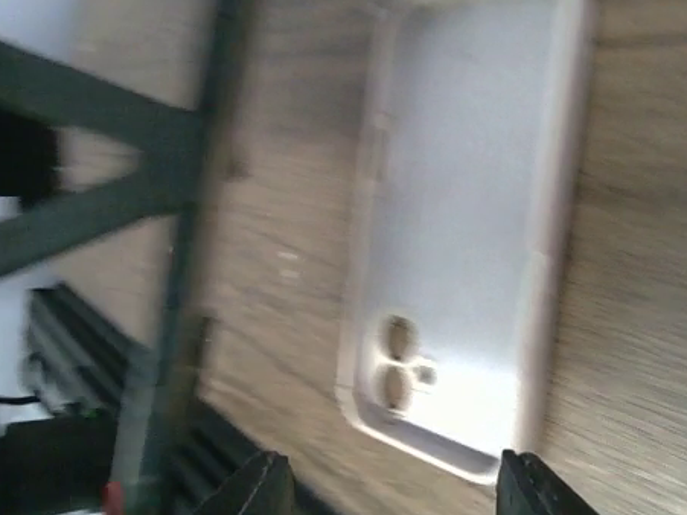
**Question:** Can you tell me which is farther away, the surface at (530, 189) or the surface at (236, 233)?
**Answer:** The surface at (236, 233).

**Question:** Can you tell me which is farther away, the surface at (562, 214) or the surface at (375, 230)?
**Answer:** The surface at (375, 230).

**Question:** Can you tell me which is farther away, the surface at (546, 349) or the surface at (348, 410)?
**Answer:** The surface at (348, 410).

**Question:** How far off is the surface at (393, 215) from the surface at (348, 410)?
**Answer:** 0.078 meters.

